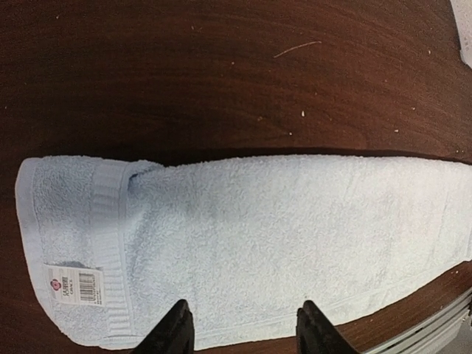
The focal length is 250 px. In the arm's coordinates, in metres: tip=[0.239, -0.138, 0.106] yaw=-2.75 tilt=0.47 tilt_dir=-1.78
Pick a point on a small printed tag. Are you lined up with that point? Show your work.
Small printed tag: at (72, 285)
Where the gripper would land: (211, 250)
Offset right in the picture ≈ -0.109 m
Offset up in the picture ≈ -0.025 m
Picture right, in the arm's axes = (cos(yaw), sin(yaw)) = (cos(-2.75), sin(-2.75)) = (-0.924, -0.382)
Picture up, in the arm's axes = (-sin(yaw), cos(yaw)) = (0.382, -0.924)
Move = offset right * picture right + offset up * picture up = -0.109 * (-0.924, -0.382) + (-0.025) * (0.382, -0.924) = (0.091, 0.065) m
Goal = tip + move = (0.239, -0.138) + (0.091, 0.065) = (0.330, -0.073) m
Distance to move = sqrt(0.091^2 + 0.065^2) = 0.112 m
Lined up (within 0.02 m)? 0.112 >= 0.02, so no
